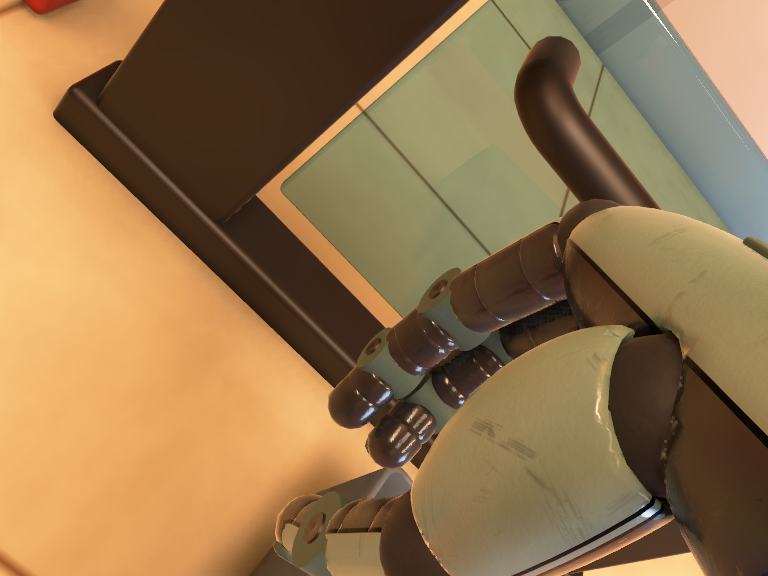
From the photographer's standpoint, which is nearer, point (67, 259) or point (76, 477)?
point (76, 477)

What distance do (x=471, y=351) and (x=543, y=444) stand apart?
82 millimetres

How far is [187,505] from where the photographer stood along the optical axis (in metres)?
0.25

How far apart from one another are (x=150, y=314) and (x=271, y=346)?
57mm

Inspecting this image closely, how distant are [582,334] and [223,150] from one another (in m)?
0.21

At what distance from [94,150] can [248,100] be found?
0.265 ft

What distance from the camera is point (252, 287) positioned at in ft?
0.99

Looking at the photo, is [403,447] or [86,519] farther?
[86,519]

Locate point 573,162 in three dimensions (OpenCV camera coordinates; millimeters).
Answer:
(50, -33, 182)

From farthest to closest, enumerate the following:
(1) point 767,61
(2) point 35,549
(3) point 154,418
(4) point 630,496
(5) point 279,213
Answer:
1. (1) point 767,61
2. (5) point 279,213
3. (3) point 154,418
4. (2) point 35,549
5. (4) point 630,496

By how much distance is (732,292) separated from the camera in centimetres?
7.5

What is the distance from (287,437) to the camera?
29.3cm

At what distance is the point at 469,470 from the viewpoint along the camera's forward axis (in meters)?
0.08

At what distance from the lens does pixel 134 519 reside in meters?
0.24

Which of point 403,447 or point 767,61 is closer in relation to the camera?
point 403,447

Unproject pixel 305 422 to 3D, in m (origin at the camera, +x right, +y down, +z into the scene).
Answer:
(-0.035, 0.060, 0.303)

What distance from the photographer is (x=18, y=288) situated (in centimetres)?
24.2

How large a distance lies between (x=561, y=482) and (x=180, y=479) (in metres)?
0.21

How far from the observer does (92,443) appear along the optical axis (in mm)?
237

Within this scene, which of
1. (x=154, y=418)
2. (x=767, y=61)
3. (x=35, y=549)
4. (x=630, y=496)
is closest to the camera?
(x=630, y=496)

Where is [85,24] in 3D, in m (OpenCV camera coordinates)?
(-0.137, -0.121, 0.313)

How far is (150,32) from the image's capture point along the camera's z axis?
0.802ft

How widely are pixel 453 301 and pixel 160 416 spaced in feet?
0.52
